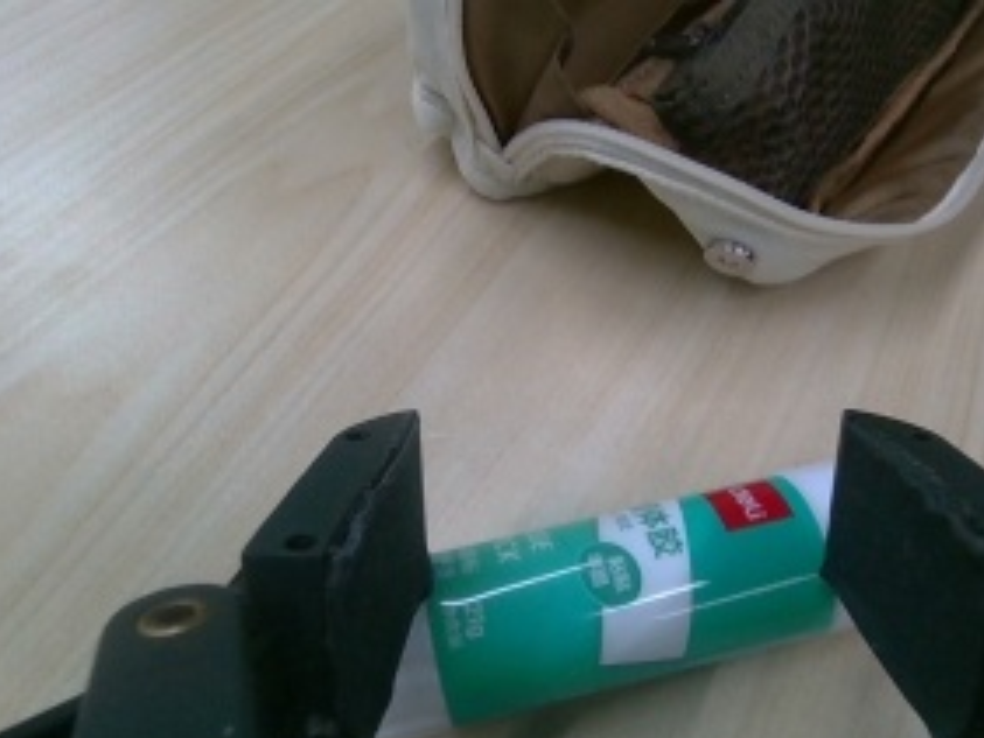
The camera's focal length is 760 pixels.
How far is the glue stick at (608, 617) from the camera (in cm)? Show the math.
Physical size ≈ 2.5 cm
Edges: (585, 521), (625, 684)
Apparent size = sqrt((625 - 585)^2 + (684 - 521)^2) = 168 px
Depth = focal length * physical size / apparent size = 760 * 2.5 / 168 = 11.3 cm
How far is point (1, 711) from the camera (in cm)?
11.8
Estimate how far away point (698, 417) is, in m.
0.15
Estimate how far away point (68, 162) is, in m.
0.19
